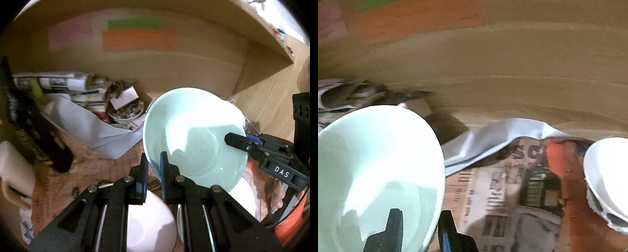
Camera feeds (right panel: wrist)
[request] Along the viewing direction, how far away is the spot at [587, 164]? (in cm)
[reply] 25.6 centimeters
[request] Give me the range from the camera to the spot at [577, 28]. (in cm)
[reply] 26.9 centimeters
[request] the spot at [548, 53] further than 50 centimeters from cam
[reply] no
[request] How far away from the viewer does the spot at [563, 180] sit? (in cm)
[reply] 30.0 centimeters
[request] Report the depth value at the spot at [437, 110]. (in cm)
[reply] 39.8 centimeters
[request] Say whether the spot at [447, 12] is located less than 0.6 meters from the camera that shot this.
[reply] yes
